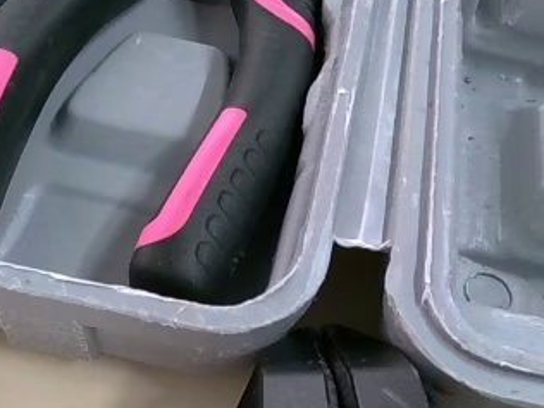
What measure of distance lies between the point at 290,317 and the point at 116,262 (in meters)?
0.035

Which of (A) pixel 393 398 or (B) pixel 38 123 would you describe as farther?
(B) pixel 38 123

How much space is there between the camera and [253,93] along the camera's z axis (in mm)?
99

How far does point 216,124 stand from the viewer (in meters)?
0.097

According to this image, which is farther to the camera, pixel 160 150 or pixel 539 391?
pixel 160 150

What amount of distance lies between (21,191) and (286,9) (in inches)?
1.99

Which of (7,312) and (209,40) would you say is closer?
(7,312)

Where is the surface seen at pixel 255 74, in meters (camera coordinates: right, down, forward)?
(-0.003, -0.019, 0.102)

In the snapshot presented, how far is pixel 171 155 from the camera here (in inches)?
4.16

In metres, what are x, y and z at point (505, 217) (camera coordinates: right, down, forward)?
(0.037, 0.002, 0.109)

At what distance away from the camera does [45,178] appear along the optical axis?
0.347 ft

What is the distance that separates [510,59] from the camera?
0.441 feet

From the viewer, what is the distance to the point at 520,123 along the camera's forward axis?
11.9 cm

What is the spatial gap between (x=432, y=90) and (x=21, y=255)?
0.064 m

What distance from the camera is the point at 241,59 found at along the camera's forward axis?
107 mm

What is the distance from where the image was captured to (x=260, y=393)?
0.072 metres

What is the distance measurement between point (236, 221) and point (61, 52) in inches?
1.69
